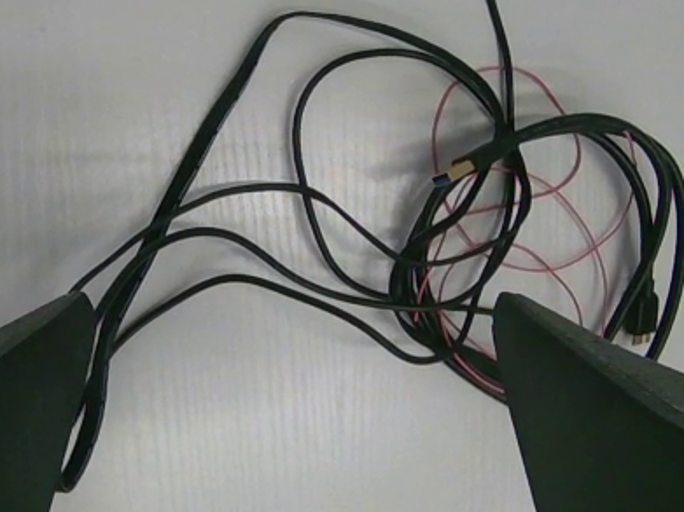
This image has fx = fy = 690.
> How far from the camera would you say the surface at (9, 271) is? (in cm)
24.1cm or so.
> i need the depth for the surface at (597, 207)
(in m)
I'd say 0.330m.
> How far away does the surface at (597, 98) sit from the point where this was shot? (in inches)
Estimated at 12.7in.
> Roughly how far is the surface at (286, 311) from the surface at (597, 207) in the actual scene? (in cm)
It's about 15.8cm.
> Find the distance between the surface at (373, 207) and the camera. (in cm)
The surface at (373, 207) sits about 28.8cm away.
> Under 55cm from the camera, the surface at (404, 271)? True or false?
True.
